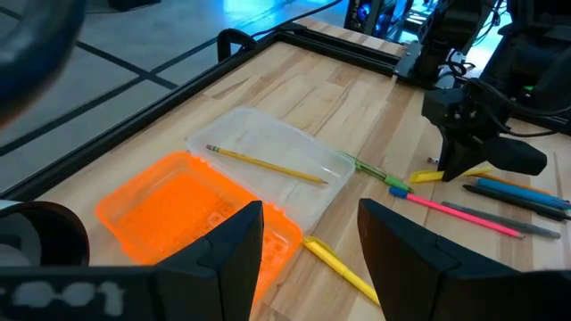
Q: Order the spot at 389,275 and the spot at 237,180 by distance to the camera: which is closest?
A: The spot at 389,275
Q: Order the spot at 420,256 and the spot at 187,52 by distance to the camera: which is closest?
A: The spot at 420,256
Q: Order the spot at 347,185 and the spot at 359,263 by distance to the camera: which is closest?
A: The spot at 359,263
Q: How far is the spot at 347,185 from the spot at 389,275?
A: Around 13.6 in
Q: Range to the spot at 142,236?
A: Around 13.3 in
